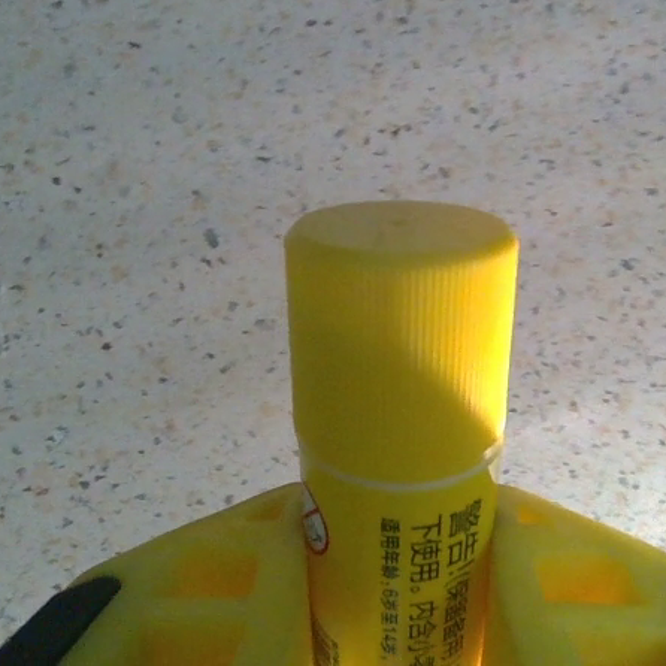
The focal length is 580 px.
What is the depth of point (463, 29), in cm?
17.4
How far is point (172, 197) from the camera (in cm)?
15.9
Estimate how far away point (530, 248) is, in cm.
18.9
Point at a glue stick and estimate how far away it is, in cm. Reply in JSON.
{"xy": [400, 285], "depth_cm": 5.3}
